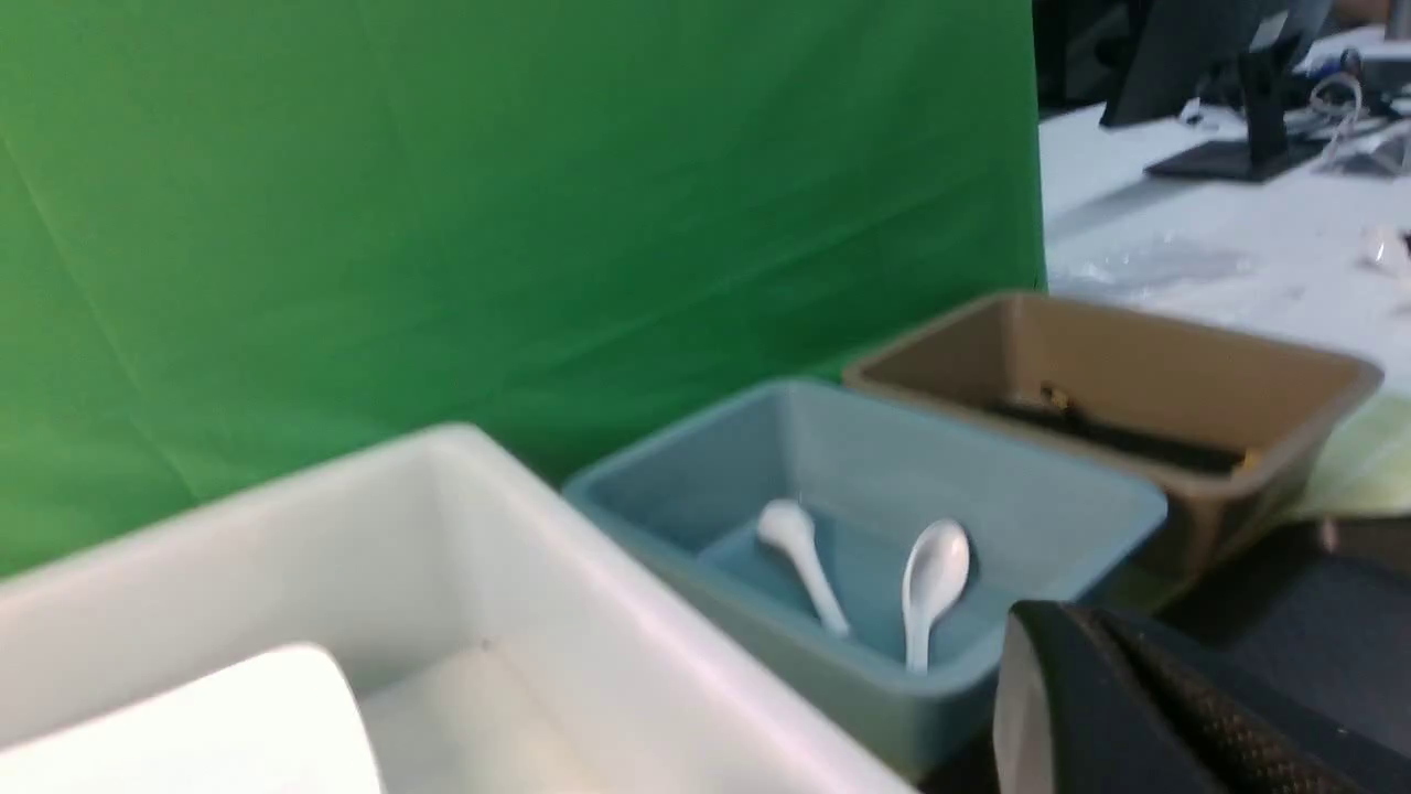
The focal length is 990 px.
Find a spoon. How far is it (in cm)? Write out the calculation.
Pixel: (938, 564)
Edge pixels: (902, 586), (954, 603)
Apparent span = sqrt((954 - 902)**2 + (603 - 586)**2) = 55 px
Actual span ~ 3.4 cm
Distance = focal length * actual span / apparent span = 990 * 3.4 / 55 = 61.2 cm
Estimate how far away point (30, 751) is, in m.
0.50
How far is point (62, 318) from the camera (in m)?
0.49
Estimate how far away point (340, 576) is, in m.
0.58
